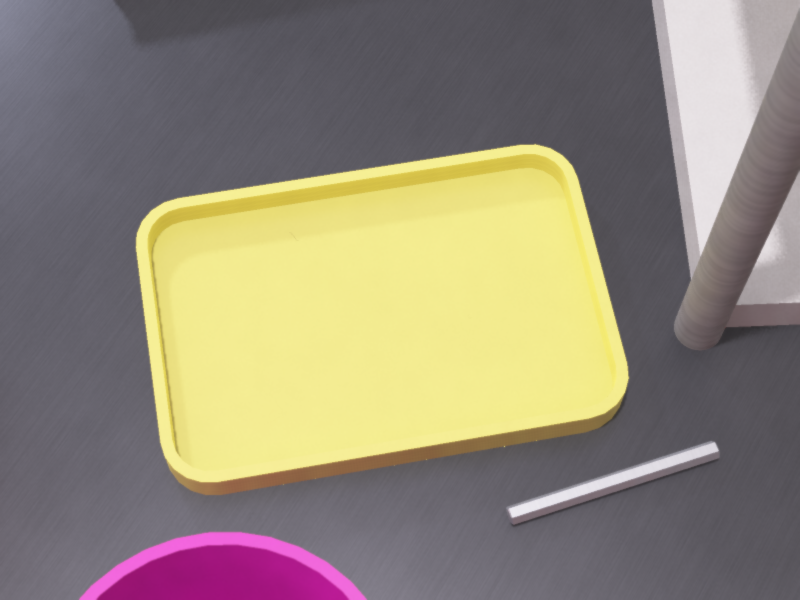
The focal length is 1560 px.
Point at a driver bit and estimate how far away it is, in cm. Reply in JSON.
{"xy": [612, 482], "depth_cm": 45.3}
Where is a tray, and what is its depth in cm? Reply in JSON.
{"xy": [376, 319], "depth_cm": 47.7}
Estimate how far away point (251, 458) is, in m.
0.458
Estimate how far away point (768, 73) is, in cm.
50.1
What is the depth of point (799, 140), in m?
0.366
